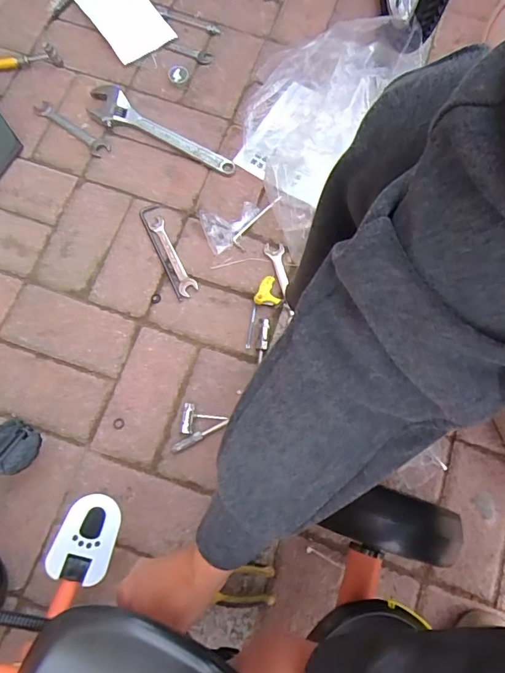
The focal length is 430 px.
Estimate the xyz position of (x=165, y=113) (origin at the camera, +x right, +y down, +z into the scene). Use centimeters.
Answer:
(-14.9, -38.4, 74.4)

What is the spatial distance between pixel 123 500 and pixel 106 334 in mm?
239

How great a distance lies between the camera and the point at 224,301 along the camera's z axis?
0.685 m

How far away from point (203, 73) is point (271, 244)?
33.1cm

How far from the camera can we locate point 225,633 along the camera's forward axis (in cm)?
56.1

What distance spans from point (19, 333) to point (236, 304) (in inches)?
12.78

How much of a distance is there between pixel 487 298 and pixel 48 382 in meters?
0.599

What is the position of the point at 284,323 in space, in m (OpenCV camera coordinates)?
(0.050, -0.020, 0.673)

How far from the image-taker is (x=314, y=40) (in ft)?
2.256

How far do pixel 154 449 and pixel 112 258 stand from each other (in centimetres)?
30.6

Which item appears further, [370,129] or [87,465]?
[87,465]

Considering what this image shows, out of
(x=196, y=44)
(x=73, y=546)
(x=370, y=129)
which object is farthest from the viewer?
(x=196, y=44)

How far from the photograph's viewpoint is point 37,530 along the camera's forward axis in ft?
1.908

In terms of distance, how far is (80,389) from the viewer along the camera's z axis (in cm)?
63.3

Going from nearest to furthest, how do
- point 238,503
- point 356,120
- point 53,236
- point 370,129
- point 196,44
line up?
1. point 370,129
2. point 238,503
3. point 356,120
4. point 53,236
5. point 196,44

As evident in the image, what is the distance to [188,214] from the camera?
0.716 m

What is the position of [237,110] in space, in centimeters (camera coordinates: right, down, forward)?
(-2.6, -39.7, 76.1)

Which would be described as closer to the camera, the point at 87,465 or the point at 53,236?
the point at 87,465

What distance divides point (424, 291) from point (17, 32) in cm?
85.5

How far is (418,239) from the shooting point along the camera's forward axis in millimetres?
202

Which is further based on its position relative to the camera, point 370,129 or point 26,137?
point 26,137

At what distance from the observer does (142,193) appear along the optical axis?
2.351ft

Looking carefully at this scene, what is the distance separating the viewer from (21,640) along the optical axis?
546mm
